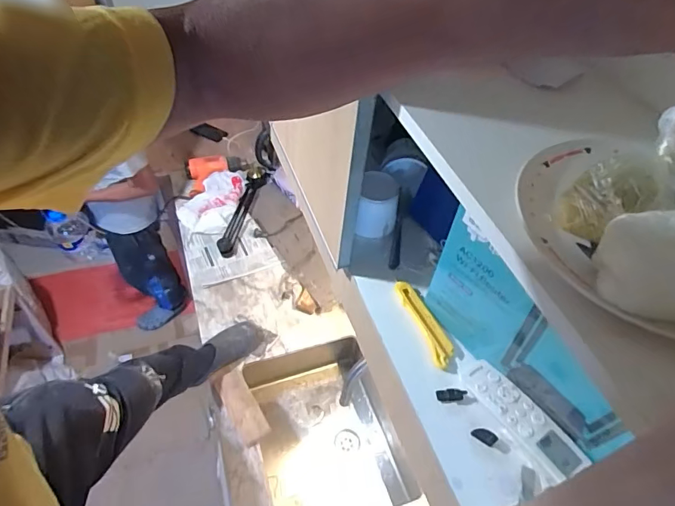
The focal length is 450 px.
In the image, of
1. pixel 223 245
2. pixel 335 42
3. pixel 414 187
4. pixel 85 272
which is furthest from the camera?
pixel 85 272

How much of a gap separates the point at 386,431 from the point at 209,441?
1012mm

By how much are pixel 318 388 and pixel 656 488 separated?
1.448 metres

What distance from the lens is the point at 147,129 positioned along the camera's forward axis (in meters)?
0.243

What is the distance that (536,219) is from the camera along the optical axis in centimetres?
37.3

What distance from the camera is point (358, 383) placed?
1.538 metres

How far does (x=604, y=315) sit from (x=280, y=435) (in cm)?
136.3

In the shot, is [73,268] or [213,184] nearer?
[213,184]

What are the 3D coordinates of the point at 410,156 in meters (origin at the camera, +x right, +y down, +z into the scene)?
(0.124, -0.162, 0.764)

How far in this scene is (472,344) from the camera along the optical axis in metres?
0.650

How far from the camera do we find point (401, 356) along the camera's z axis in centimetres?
63.6

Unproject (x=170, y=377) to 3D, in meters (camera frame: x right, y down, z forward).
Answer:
(-0.402, 0.300, 1.095)

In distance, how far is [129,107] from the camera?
0.746ft

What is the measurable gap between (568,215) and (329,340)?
1144 millimetres

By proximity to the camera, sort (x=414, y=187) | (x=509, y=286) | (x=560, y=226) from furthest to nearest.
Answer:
(x=414, y=187), (x=509, y=286), (x=560, y=226)

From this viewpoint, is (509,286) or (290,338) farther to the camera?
(290,338)

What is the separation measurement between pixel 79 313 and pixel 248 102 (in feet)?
8.161

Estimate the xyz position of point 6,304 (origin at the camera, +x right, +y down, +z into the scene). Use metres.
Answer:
(-1.230, 0.189, 1.685)

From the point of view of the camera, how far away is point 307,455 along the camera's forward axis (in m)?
1.484

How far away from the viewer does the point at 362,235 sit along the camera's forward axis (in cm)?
75.8

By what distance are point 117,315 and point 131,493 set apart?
0.890 metres

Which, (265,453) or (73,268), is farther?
(73,268)

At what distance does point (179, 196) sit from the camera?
1733 mm
